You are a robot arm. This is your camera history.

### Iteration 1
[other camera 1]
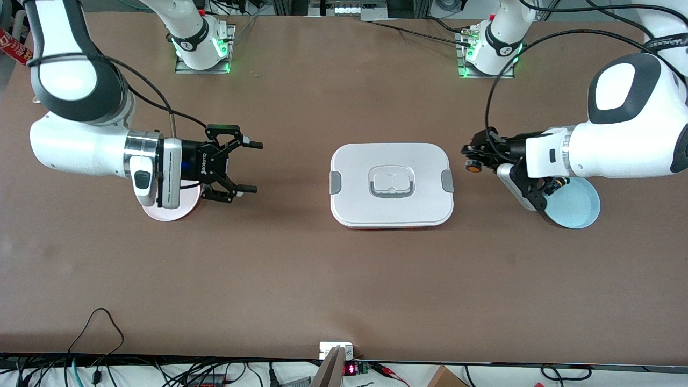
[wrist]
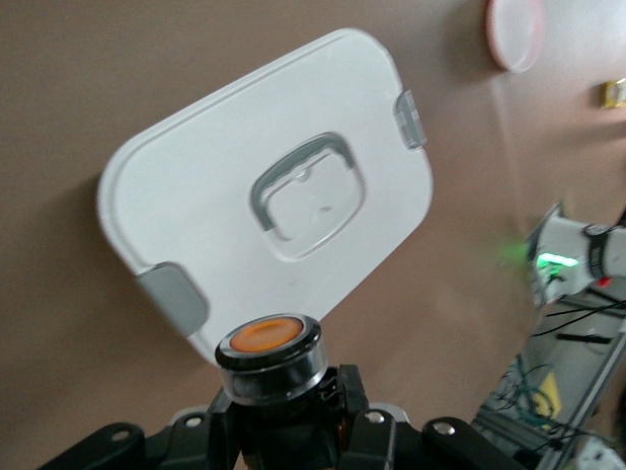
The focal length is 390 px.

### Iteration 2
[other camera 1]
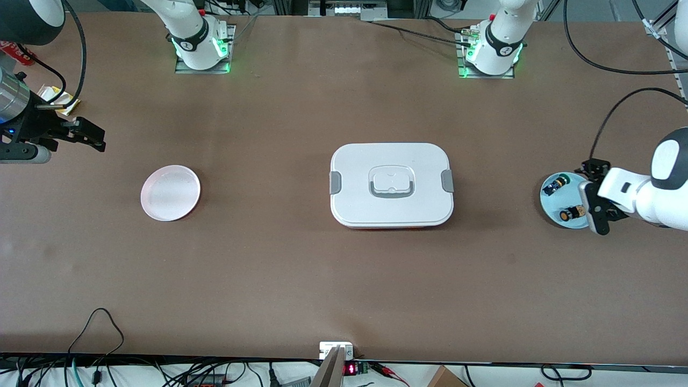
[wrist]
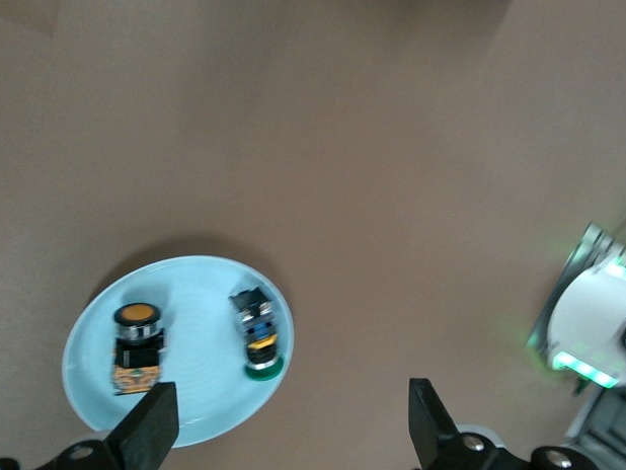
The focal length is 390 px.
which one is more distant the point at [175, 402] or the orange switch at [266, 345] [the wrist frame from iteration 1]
the point at [175, 402]

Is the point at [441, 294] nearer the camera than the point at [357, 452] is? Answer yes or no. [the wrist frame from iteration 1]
no

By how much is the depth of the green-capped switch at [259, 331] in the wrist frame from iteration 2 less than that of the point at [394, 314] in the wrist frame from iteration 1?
14.4 inches

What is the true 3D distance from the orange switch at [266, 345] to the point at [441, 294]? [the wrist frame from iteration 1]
about 27.5 inches

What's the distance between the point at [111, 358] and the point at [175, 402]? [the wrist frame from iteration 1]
about 4.0 inches

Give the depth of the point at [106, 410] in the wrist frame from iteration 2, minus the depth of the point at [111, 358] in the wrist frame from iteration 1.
-4.3 inches

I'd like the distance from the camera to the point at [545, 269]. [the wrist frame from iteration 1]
about 39.0 inches

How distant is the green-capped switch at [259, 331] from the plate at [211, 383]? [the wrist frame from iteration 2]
about 3.3 inches

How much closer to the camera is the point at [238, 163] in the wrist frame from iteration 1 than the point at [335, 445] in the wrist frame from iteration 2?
4.9 inches

